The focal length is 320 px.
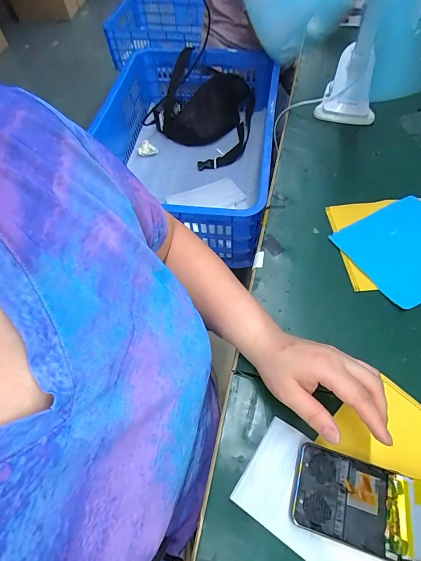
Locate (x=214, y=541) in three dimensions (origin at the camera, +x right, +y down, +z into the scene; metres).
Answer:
(0.004, 0.248, 0.303)

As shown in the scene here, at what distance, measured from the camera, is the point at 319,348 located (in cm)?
30.8

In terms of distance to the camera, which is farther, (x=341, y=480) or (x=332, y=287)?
(x=332, y=287)

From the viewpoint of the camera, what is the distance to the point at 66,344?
0.197 metres

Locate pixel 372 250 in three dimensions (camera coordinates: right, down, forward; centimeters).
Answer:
(23.0, -4.3, 45.4)

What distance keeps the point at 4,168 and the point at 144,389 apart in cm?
17.2

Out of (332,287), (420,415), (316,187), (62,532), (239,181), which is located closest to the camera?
(62,532)

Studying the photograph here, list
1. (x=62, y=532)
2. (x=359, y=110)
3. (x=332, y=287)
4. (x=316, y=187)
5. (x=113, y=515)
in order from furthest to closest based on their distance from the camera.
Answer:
(x=359, y=110) → (x=316, y=187) → (x=332, y=287) → (x=113, y=515) → (x=62, y=532)

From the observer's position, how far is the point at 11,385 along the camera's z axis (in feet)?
0.566

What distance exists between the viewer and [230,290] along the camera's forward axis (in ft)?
1.255

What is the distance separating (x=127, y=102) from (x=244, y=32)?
0.383 meters

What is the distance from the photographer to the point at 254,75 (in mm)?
897

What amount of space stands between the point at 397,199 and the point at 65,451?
0.550 m

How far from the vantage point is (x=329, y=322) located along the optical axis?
16.13 inches

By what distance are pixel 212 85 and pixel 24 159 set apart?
925 millimetres

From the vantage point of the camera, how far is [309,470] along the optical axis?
12.66 inches

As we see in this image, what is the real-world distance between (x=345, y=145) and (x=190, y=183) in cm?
39.5

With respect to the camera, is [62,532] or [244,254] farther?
[244,254]

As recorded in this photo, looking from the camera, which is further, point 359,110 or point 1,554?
point 359,110

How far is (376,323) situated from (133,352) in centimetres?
31.9

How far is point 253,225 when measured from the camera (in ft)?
1.945

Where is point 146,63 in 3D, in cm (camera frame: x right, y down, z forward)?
(-18.8, -64.1, 94.0)

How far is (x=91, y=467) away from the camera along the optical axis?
20.3 cm
